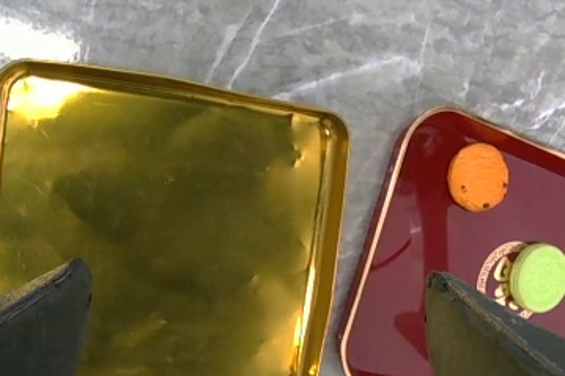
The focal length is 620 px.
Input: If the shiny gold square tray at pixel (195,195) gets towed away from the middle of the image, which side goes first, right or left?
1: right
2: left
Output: 2: left
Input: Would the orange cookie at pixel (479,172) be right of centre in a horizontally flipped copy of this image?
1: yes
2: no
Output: 2: no
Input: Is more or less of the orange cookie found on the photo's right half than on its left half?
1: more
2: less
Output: 1: more
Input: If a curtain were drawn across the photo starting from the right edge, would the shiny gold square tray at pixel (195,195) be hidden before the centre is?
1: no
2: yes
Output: 1: no
